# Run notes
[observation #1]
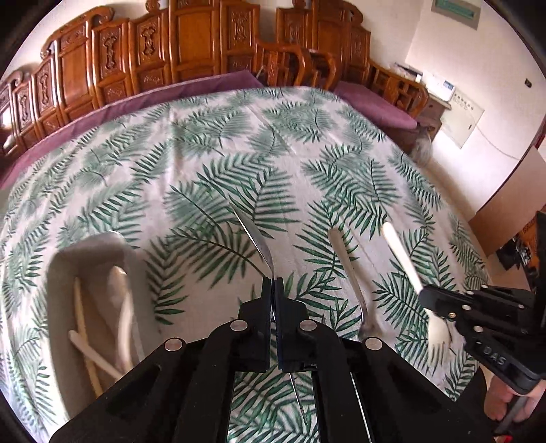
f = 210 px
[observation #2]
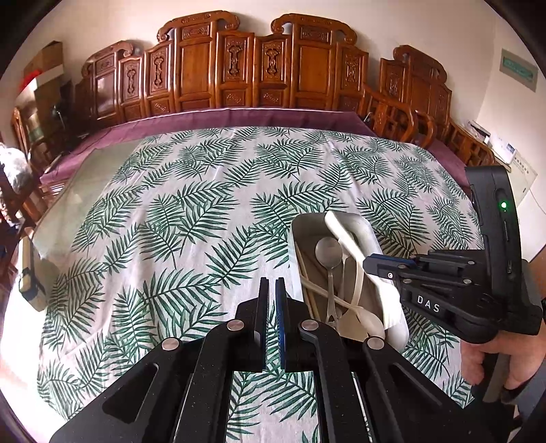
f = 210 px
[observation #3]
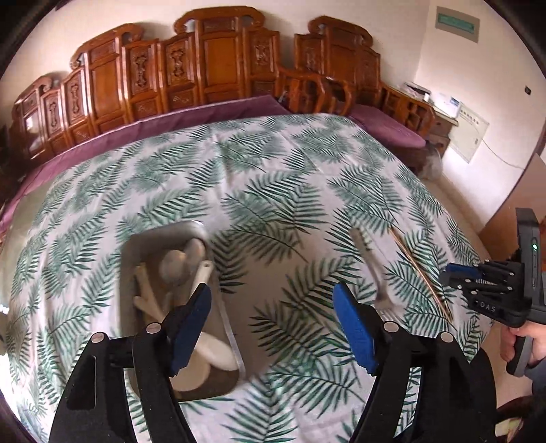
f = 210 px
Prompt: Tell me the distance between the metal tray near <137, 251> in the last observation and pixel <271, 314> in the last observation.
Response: ~20.2 cm

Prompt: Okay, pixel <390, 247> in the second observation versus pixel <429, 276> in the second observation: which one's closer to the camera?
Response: pixel <429, 276> in the second observation

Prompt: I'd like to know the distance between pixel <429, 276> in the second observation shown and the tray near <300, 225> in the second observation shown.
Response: ~19.9 cm

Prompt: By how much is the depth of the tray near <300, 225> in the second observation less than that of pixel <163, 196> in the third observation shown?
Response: 5.3 cm

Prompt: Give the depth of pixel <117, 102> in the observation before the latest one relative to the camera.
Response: ~93.2 cm

